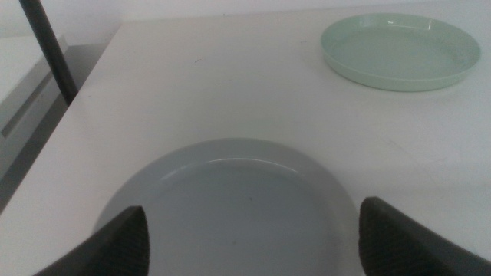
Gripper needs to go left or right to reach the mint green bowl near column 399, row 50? right
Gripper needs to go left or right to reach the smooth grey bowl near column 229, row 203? left
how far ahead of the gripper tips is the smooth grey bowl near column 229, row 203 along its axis 139 millimeters
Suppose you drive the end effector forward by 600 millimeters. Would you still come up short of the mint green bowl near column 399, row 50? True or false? false
